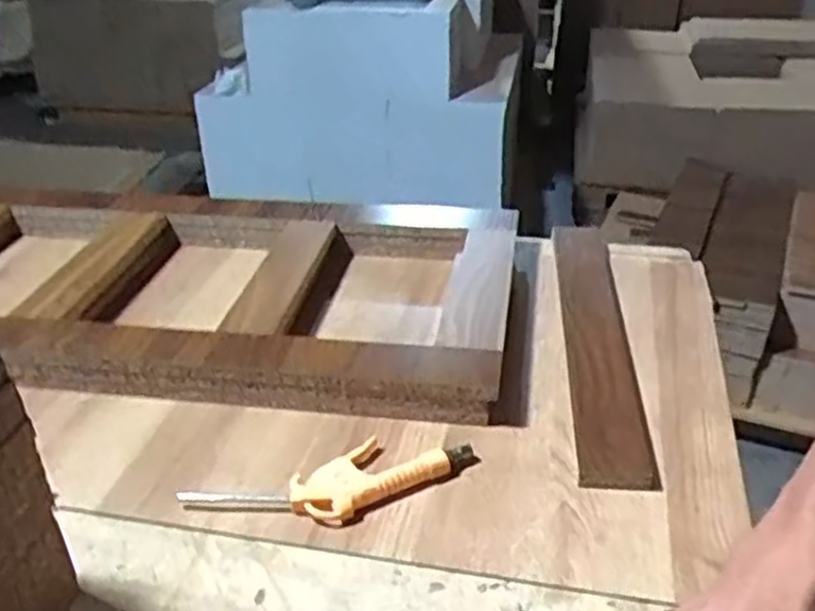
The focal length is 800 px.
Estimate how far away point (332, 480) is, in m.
0.66
